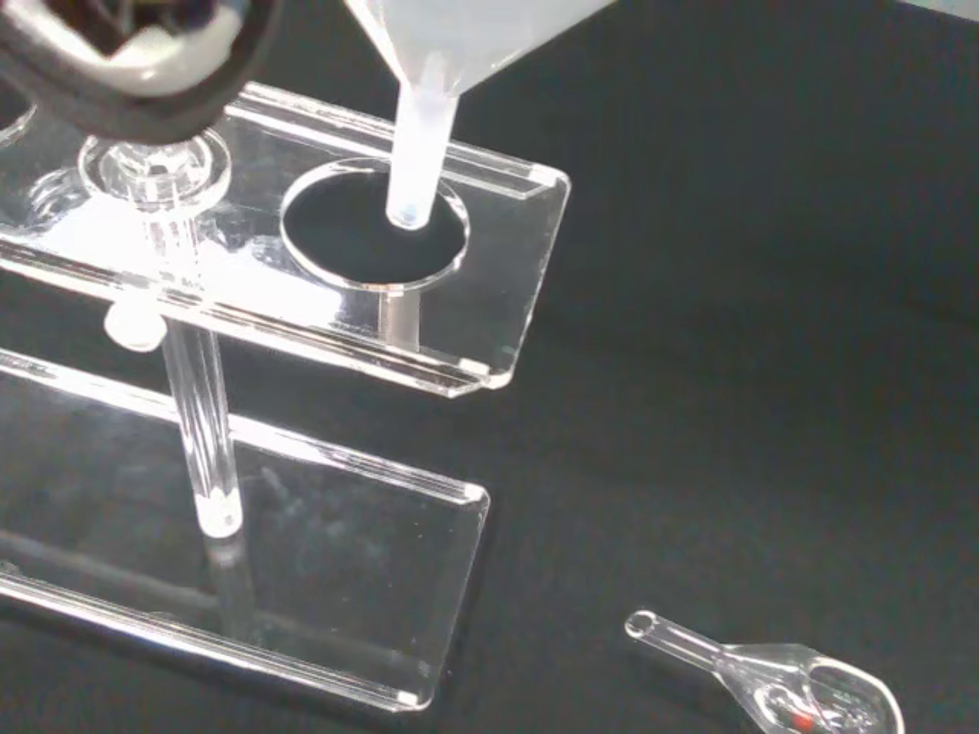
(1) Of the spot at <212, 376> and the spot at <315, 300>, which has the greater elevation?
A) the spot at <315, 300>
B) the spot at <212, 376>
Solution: A
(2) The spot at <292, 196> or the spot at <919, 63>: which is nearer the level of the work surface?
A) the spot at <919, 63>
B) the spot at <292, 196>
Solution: A
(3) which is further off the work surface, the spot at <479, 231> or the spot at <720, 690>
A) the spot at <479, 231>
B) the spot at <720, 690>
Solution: A
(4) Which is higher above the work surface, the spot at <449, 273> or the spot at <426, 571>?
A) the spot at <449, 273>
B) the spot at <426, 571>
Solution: A
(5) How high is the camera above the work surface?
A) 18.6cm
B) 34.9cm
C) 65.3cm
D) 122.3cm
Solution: B
